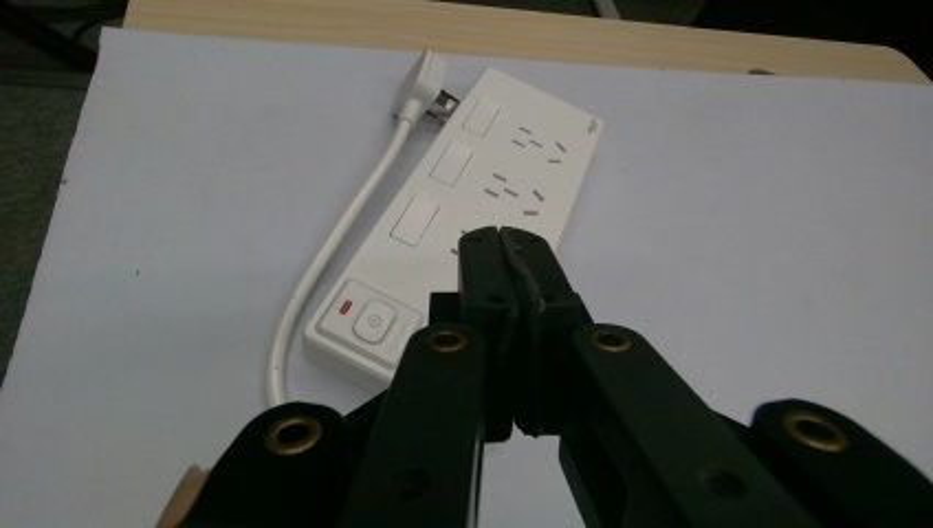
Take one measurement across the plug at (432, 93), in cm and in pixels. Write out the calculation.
Real size ≈ 3.4 cm
Edge pixels: (404, 80), (456, 105)
Apparent size = √((456 - 404)² + (105 - 80)²) = 58 px
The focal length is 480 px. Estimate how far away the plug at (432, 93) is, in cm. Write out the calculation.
Depth = focal length · real size / apparent size = 480 · 3.4 / 58 = 28.1 cm
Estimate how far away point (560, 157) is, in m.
0.279
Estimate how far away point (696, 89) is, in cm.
38.7
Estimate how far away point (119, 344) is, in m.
0.200
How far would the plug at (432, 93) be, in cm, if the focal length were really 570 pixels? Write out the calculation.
Depth = focal length · real size / apparent size = 570 · 3.4 / 58 = 33.4 cm
